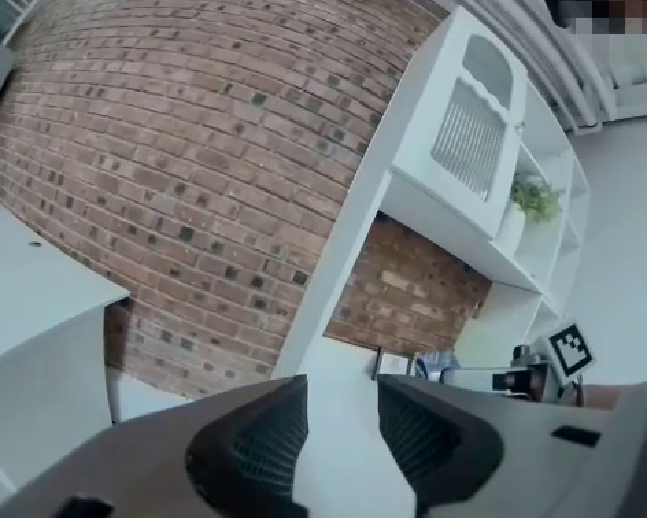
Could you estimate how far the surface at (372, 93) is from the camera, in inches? Roughly 24.6 in.
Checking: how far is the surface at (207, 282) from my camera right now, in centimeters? Maybe 62.2 cm.
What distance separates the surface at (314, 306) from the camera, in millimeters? Estimated at 445 mm.
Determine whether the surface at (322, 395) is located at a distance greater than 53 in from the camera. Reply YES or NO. NO
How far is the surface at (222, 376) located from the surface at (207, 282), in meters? Around 0.356 m, point to point.
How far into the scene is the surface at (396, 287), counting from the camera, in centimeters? Approximately 73.0 cm.
